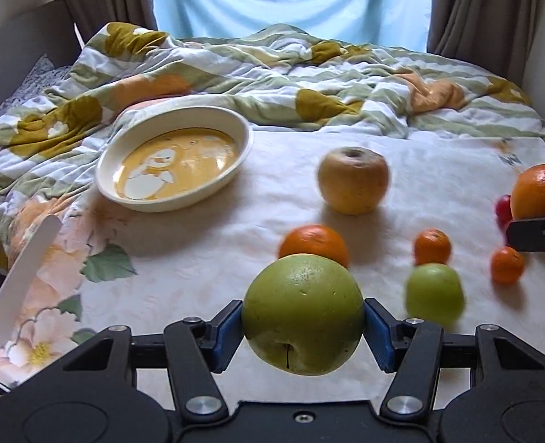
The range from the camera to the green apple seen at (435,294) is 0.218 m.
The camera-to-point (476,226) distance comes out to 0.307 m.
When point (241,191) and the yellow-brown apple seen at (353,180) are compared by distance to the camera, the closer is the yellow-brown apple seen at (353,180).
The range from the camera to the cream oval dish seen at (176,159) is 0.406 m.
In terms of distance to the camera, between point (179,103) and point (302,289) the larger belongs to point (179,103).
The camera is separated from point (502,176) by 0.356 m.
